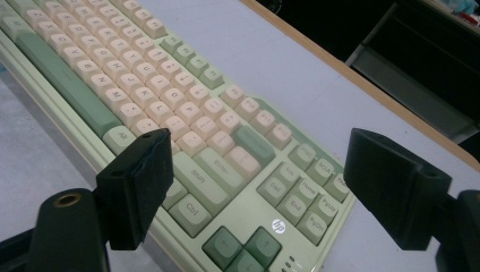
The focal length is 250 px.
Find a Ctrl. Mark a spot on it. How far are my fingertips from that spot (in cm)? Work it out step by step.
Where the fingertips would meet: pixel (259, 150), depth ≈ 11.2 cm
Ctrl: pixel (193, 217), depth ≈ 15.2 cm
Ahead = object depth - fingertip depth = 15.2 - 11.2 = 4.0 cm
Right of the fingertips ≈ -3.8 cm
Down from the fingertips ≈ 4.3 cm
Distance = √(ahead² + right² + down²) = √(4.0² + (-3.8)² + 4.3²) = 7.0 cm
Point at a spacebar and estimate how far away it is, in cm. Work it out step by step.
Position in the image: (62, 77)
Edges: (58, 91), (75, 75)
Apparent size = √((75 - 58)² + (91 - 75)²) = 23 px
Real size ≈ 1.7 cm
Depth = focal length × real size / apparent size = 250 × 1.7 / 23 = 18.5 cm
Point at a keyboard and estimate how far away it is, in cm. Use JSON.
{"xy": [117, 78], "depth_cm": 20.4}
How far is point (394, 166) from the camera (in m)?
0.08
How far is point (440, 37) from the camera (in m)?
1.26
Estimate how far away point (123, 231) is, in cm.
6.7
